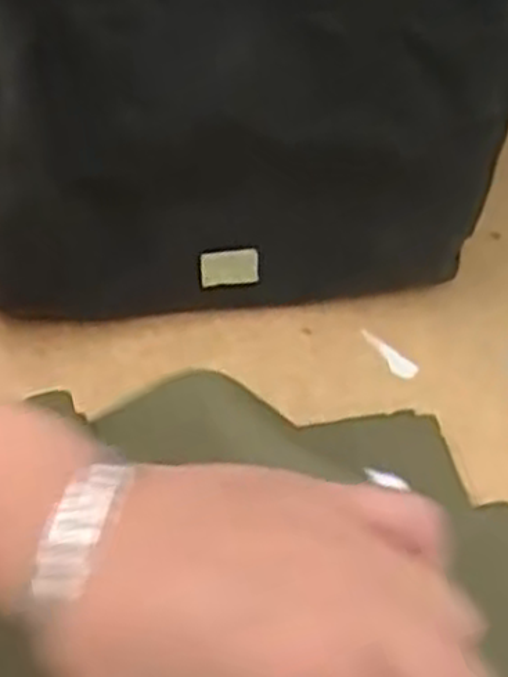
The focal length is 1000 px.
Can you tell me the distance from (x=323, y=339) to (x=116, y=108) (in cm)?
14.7

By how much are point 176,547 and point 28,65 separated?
9.42 inches

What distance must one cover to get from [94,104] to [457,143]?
159 millimetres

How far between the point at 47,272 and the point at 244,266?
0.09 metres

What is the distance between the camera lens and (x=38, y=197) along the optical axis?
422 mm

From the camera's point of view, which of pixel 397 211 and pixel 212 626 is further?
pixel 397 211

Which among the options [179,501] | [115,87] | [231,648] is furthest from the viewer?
[115,87]

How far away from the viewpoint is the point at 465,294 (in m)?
0.51

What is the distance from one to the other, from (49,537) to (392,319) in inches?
11.06

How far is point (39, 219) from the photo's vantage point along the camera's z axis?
42.9 cm

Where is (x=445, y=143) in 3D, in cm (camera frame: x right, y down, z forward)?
(8.2, -8.5, 44.7)

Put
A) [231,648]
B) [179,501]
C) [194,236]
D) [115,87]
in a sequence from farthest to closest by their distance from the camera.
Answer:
[194,236]
[115,87]
[179,501]
[231,648]

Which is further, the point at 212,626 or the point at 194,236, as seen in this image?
the point at 194,236

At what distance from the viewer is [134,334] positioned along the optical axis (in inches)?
18.33

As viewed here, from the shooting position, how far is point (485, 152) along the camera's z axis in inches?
17.88

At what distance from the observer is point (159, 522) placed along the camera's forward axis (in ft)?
0.80

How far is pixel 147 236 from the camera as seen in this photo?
0.45 meters

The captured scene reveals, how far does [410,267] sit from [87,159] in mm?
163

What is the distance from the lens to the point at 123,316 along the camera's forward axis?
0.47 m

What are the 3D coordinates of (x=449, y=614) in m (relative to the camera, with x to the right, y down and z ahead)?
(0.049, 0.070, 0.261)

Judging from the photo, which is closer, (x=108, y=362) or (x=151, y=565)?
(x=151, y=565)

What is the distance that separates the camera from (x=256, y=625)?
0.23m

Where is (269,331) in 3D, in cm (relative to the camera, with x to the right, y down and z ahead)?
(0.6, -0.3, 47.6)
